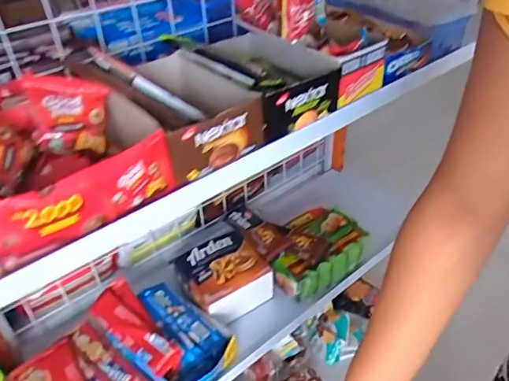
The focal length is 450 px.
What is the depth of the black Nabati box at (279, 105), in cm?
60.3
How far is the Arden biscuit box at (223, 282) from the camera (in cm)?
85.0
